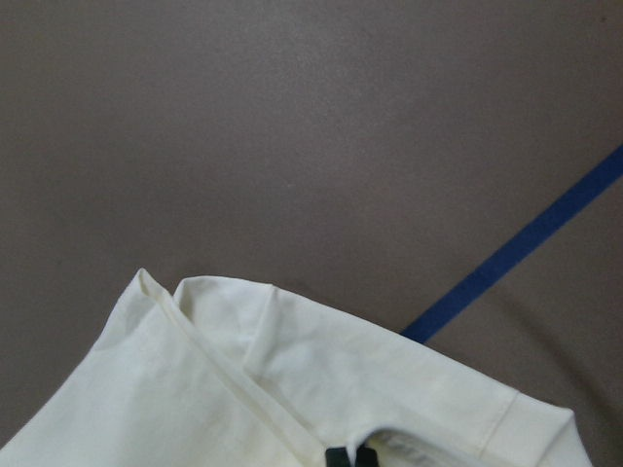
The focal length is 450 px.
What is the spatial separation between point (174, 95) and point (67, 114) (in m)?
0.062

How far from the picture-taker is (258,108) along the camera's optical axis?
0.228m

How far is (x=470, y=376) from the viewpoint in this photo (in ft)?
0.578

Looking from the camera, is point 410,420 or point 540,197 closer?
point 410,420

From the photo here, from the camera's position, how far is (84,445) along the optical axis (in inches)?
8.33

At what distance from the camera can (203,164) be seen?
0.747ft

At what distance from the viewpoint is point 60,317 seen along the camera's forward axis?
226 millimetres

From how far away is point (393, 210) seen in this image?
0.210 metres

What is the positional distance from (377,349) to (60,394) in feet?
0.506

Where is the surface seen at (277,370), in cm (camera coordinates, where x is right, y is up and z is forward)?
(-1.5, -5.9, 19.3)

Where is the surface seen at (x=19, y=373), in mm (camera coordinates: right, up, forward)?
(-147, -71, 225)

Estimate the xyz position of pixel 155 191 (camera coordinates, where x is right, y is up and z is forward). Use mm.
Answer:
(-80, 21, 229)

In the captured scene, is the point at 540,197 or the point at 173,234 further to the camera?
the point at 173,234

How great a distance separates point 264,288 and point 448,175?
3.93 inches

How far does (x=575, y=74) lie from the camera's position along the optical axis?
8.12 inches

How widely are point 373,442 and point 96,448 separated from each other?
131 mm

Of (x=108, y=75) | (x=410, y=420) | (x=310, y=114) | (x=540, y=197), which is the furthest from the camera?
(x=108, y=75)

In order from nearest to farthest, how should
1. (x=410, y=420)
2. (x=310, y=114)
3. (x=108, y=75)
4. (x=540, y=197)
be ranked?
1. (x=410, y=420)
2. (x=540, y=197)
3. (x=310, y=114)
4. (x=108, y=75)

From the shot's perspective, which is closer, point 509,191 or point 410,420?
point 410,420

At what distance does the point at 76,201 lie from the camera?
0.236m

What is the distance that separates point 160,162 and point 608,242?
0.700 ft

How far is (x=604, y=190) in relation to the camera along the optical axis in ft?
0.646

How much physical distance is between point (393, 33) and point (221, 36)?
0.090 meters
